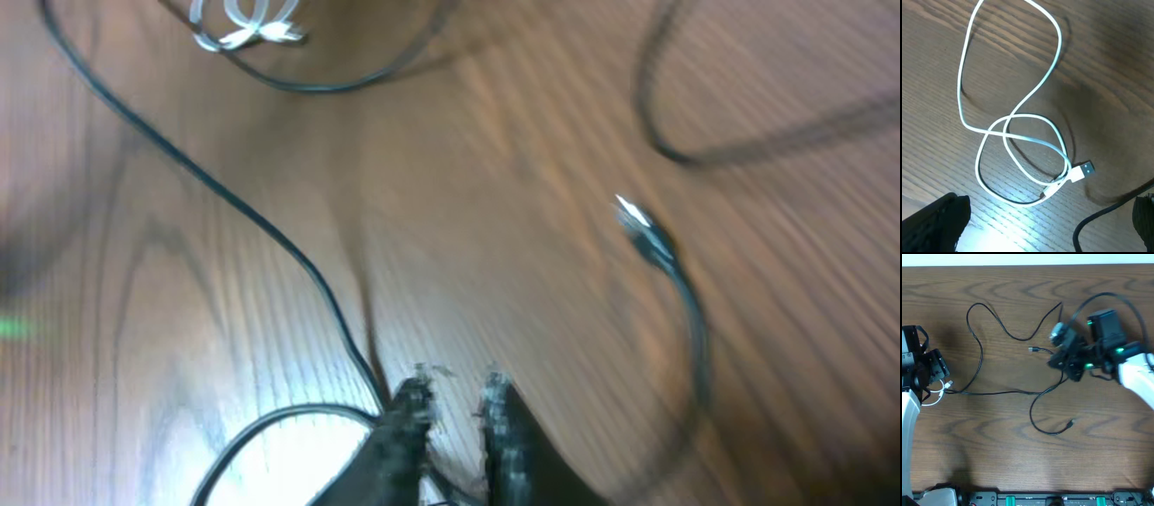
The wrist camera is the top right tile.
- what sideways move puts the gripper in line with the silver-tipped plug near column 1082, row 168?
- Should be 3.3 centimeters right.
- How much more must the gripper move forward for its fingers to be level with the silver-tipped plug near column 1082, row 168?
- Close to 12.6 centimeters.
